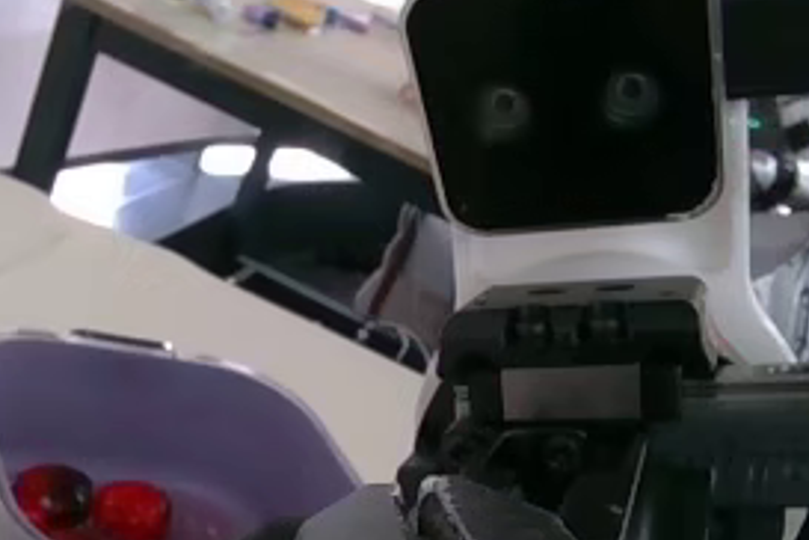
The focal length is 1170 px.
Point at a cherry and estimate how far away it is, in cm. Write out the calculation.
Location: (128, 508)
Edges: (93, 513), (170, 513)
Size in the image = 170 - 93 = 77 px
Physical size ~ 3.0 cm
Depth = focal length * physical size / size in the image = 1170 * 3.0 / 77 = 45.6 cm
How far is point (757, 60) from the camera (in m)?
0.152
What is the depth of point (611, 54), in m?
0.152
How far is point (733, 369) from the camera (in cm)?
16.7
